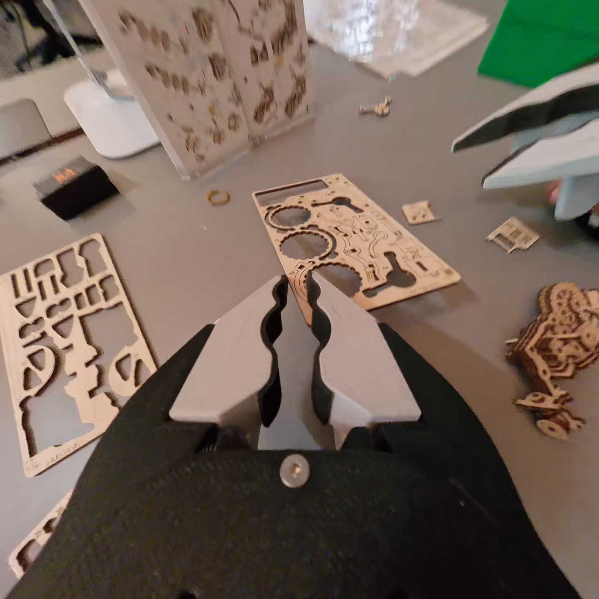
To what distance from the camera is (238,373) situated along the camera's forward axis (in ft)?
0.246

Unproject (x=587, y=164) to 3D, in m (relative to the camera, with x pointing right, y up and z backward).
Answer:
(0.144, 0.068, -0.126)

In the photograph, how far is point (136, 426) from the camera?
0.202 ft

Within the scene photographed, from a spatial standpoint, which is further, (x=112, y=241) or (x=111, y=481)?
(x=112, y=241)

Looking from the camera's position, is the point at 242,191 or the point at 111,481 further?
the point at 242,191

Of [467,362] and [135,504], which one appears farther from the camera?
[467,362]

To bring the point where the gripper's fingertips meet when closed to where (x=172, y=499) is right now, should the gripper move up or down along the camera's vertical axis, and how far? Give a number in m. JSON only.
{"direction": "down", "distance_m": 0.051}

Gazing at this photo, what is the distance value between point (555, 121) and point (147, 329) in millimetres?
315

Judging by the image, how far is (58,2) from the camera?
1.859 meters

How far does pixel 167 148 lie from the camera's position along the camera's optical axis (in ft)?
0.751

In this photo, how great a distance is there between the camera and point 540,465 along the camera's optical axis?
0.155 m

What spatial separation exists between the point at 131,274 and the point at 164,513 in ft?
0.710

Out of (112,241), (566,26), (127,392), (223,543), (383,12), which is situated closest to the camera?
(223,543)

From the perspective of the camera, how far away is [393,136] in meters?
0.280

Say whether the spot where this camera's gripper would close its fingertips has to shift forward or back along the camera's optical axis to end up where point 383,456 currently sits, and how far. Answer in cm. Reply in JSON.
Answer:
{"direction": "back", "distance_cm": 10.0}

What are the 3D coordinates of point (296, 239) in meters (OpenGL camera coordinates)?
(-0.003, 0.053, -0.219)

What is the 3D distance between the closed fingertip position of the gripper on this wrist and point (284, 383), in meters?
0.078

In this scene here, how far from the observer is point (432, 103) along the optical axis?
302mm

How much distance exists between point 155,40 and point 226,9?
0.068m

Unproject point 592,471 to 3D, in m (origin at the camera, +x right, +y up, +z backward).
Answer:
(0.178, -0.105, -0.153)

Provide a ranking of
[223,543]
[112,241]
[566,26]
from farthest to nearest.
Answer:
[566,26]
[112,241]
[223,543]

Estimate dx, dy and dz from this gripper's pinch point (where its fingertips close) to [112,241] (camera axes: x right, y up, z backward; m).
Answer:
(-0.170, 0.039, -0.076)

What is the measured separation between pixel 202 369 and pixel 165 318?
0.144 m

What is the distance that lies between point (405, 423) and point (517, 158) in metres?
0.159

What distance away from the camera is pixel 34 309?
20.1 cm

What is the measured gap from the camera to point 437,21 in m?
0.379

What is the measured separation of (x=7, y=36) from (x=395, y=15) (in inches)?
120.83
